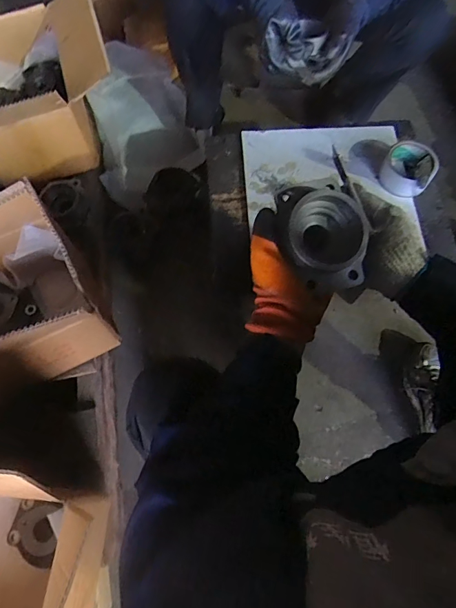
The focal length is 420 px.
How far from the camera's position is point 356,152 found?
821 mm

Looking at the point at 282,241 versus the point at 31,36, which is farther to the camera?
the point at 31,36

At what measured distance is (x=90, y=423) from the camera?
77.8cm

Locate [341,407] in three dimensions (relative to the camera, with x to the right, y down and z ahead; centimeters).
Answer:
(24.9, 22.6, 91.2)

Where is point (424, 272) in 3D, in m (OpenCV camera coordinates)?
(0.206, -0.033, 0.436)

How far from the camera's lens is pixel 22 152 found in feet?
2.852

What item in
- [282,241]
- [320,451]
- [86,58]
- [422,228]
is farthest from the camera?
[86,58]

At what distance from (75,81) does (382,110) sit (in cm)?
101.4

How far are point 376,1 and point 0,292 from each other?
888 millimetres

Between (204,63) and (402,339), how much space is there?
2.686ft

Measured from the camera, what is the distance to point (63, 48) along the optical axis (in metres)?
0.945

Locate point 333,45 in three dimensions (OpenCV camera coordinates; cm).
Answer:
(18.6, -45.4, 73.2)

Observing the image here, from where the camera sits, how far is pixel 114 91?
1.097 metres

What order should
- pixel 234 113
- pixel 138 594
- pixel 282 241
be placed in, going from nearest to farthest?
1. pixel 138 594
2. pixel 282 241
3. pixel 234 113

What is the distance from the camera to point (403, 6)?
781mm

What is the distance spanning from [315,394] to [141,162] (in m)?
0.715

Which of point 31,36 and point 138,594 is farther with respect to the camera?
point 31,36

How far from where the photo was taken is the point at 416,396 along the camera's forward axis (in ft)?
2.827

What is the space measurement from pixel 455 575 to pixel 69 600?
0.529 meters

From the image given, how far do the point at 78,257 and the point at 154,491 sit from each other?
0.592 metres

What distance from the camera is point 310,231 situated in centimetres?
45.9

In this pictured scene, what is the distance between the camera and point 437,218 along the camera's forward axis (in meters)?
0.772

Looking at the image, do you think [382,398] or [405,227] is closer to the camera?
[405,227]
